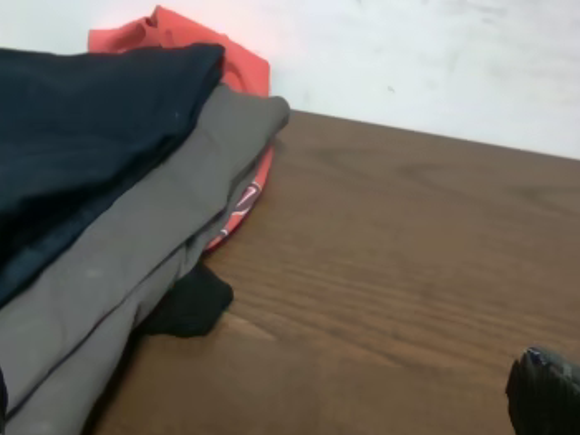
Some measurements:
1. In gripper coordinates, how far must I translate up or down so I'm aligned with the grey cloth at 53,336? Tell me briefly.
The gripper should go 0.106 meters down.
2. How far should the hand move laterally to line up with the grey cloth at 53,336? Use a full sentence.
The arm's lateral step to align the jaws with the grey cloth at 53,336 is 0.099 meters to the left.
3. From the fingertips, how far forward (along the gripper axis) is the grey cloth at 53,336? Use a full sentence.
Along where the gripper points, the separation between its tips and the grey cloth at 53,336 is 0.130 meters.
